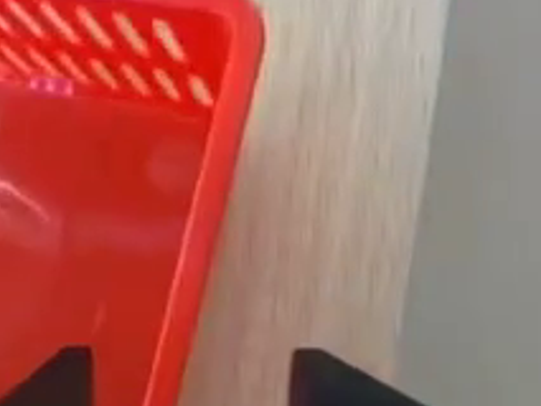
further back: point (336, 244) or point (110, 222): point (336, 244)
far object point (300, 19) vs point (39, 105): point (300, 19)
more distant: point (267, 336) or point (85, 331): point (267, 336)
straight-line distance point (85, 331) to point (300, 19) (cm): 17
point (336, 189) z distance from camera (cm): 32
point (336, 244) to point (336, 189) dist (cm): 2
